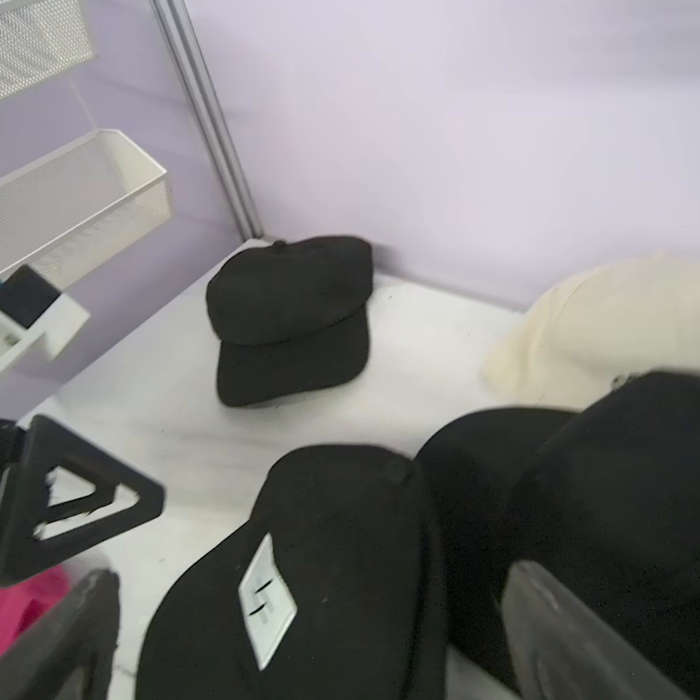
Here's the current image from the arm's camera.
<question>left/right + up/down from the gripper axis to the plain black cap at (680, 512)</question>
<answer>right 15.3 centimeters, then down 5.6 centimeters</answer>
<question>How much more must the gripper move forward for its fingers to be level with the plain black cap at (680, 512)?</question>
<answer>7.4 centimeters</answer>
